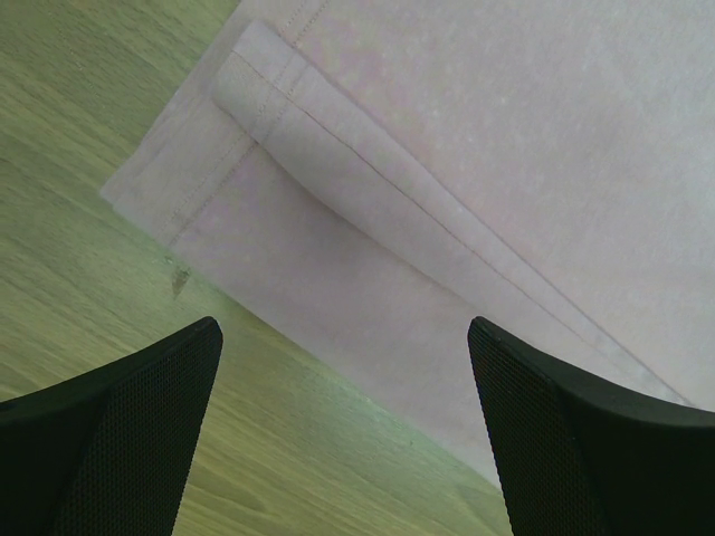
Are the camera and the spot at pixel (384, 211) separated by more than 10 cm? Answer: Yes.
What is the distance between the camera and the spot at pixel (620, 419) (cm)? No need to be exact. Just the number. Answer: 6
Work out which of the spot at pixel (73, 271) and the spot at pixel (675, 324) is closer to the camera. Answer: spot at pixel (73, 271)
If I'm looking through this camera, how far away is the spot at pixel (459, 172) (cm)? No need to be exact. Just the number. Answer: 20
